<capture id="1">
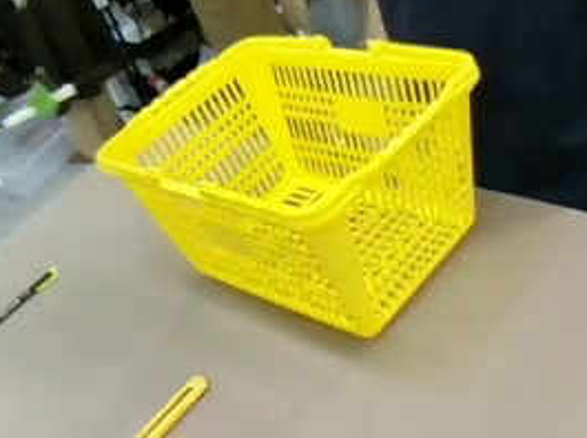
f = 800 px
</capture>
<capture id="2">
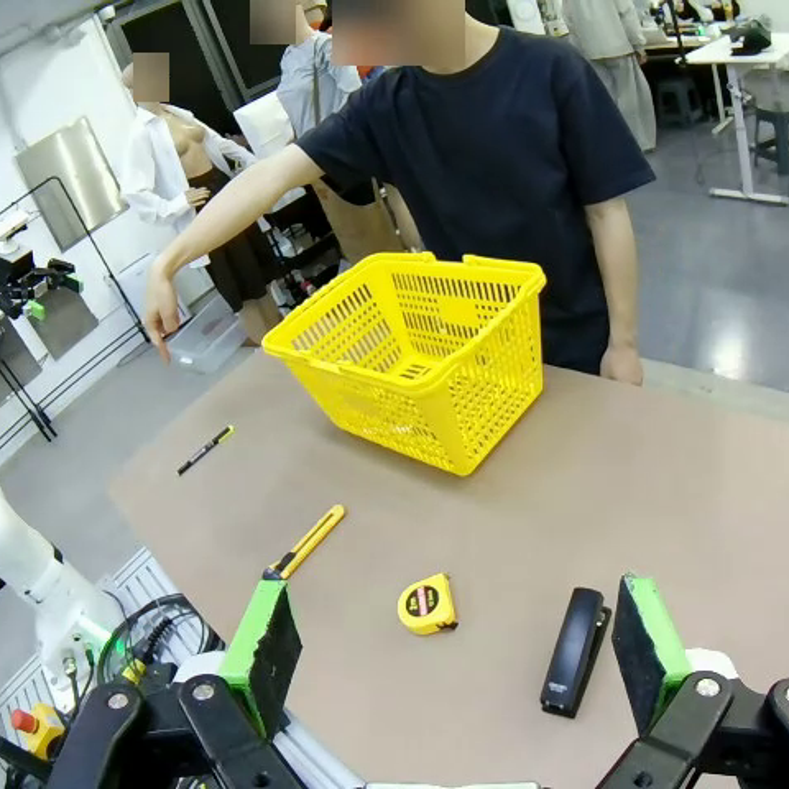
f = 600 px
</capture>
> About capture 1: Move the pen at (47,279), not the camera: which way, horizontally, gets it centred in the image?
right
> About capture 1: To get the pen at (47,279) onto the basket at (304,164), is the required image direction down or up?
up
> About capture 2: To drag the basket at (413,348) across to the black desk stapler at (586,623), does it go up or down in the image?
down
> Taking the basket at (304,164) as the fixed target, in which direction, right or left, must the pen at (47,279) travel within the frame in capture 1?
right
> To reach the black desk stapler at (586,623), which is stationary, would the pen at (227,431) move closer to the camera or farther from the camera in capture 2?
closer
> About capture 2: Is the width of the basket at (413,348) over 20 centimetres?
Yes.
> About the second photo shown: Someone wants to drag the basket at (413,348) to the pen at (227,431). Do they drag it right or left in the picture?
left
